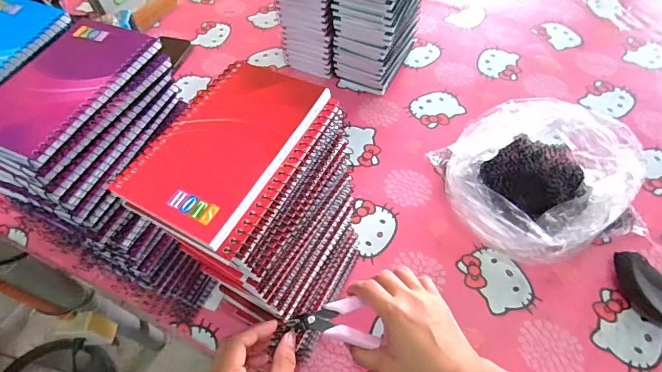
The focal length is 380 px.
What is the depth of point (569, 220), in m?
0.43
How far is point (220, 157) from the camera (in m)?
0.25
